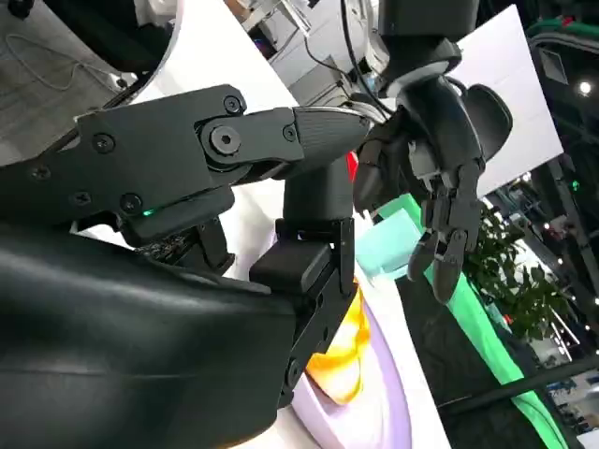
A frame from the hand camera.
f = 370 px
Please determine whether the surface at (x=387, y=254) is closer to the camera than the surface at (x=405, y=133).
No.
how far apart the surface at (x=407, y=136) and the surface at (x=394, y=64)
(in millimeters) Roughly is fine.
63 millimeters.
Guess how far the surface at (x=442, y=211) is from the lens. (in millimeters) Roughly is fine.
269 millimeters.
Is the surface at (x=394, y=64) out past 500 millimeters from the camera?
No.
